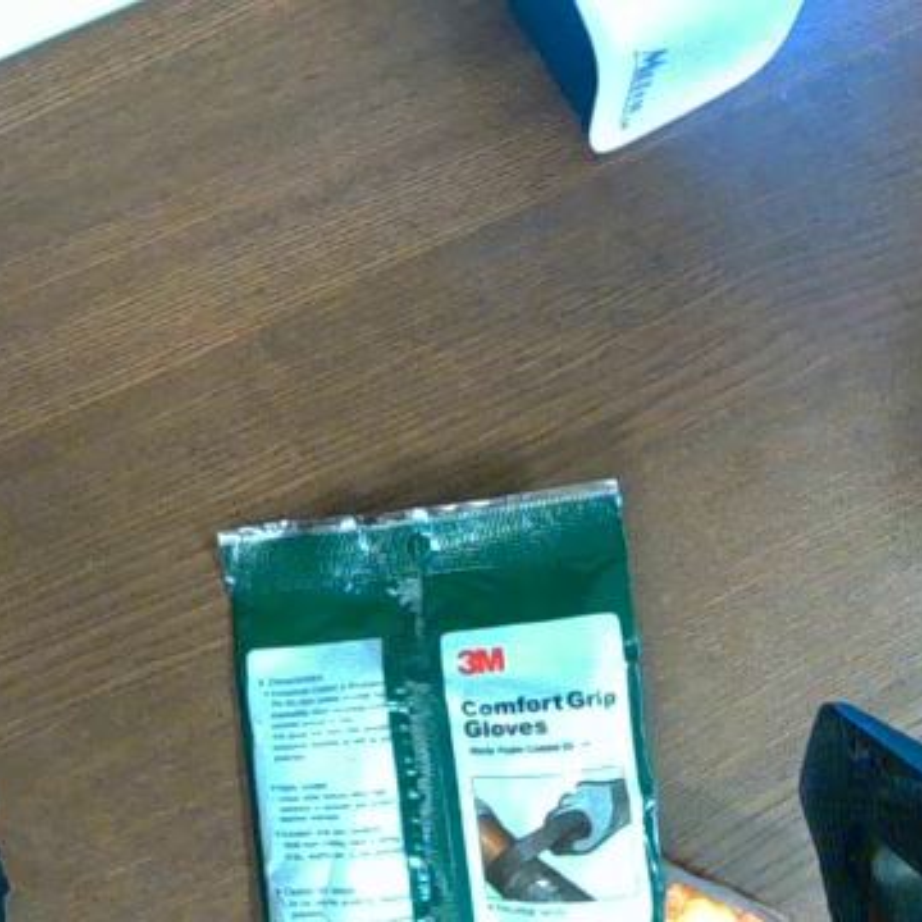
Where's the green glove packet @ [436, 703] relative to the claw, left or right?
right
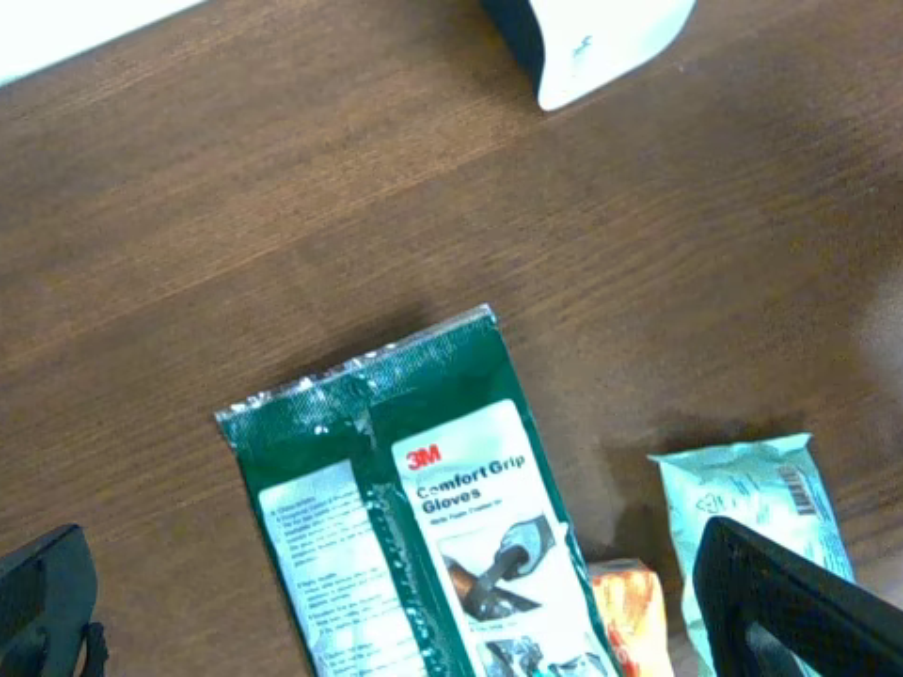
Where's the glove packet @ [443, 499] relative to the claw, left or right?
right
